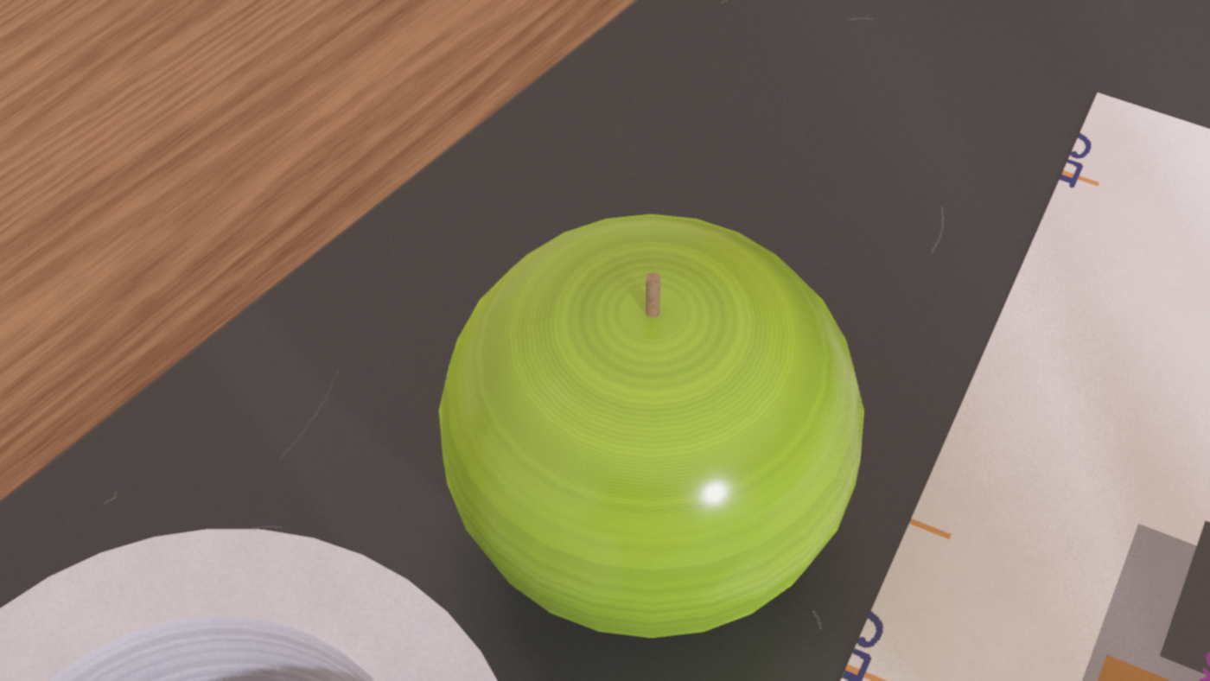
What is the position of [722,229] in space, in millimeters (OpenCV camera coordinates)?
(22, -21, 353)

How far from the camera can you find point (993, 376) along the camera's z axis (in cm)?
40.8

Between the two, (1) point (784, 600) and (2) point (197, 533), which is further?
(1) point (784, 600)

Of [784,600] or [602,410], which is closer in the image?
[602,410]

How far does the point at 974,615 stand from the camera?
0.375 metres

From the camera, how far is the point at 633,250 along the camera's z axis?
33.8 cm

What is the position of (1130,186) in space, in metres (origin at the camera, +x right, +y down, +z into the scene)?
(0.123, -0.036, 0.437)

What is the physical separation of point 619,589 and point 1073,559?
4.20 inches

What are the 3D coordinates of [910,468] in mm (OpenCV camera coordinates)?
(65, 27, 395)

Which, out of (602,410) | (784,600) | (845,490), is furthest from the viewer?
(784,600)

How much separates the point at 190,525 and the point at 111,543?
0.016 m

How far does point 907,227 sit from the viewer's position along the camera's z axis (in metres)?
0.432

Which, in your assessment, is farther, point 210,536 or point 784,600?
point 784,600

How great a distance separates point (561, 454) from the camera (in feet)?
1.058

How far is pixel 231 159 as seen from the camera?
5.375 feet

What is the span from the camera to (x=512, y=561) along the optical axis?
0.339 meters

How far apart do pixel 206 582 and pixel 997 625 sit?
0.156 metres

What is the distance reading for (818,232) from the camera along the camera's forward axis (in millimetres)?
431

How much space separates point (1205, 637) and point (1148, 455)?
1.67 inches

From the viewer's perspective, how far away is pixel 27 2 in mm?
1751

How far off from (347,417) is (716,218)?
3.86 inches

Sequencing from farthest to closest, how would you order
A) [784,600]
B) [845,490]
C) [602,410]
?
1. [784,600]
2. [845,490]
3. [602,410]

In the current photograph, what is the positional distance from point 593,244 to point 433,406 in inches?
3.11
